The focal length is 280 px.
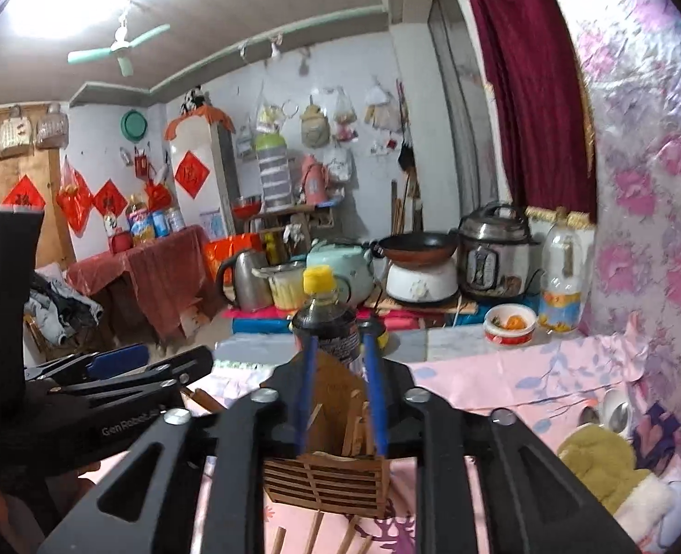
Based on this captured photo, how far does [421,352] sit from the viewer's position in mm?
612

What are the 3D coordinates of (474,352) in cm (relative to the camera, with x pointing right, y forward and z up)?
(28.7, 55.0, -16.5)

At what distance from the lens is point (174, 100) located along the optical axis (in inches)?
88.73

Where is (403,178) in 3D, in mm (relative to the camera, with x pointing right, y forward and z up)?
(519, 2199, 804)

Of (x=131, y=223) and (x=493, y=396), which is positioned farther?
(x=131, y=223)

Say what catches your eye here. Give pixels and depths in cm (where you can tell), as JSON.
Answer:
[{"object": "yellow-green mitt", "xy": [603, 463]}, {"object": "dark sauce bottle", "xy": [325, 317], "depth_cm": 29.6}]

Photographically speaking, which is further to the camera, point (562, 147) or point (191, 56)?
point (191, 56)

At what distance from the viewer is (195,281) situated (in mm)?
1915

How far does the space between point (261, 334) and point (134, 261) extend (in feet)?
3.62

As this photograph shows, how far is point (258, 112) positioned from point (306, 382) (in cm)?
268.6

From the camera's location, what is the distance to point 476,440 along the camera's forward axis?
69 mm

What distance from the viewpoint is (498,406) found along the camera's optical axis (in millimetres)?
364

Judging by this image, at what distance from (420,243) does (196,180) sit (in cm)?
211.1

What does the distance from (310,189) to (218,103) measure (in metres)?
1.44

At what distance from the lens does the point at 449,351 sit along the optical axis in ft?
1.93

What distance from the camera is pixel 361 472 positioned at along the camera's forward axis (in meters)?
0.22

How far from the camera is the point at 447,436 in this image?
68 millimetres

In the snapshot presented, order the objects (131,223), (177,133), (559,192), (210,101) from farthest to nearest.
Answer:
(210,101), (177,133), (131,223), (559,192)
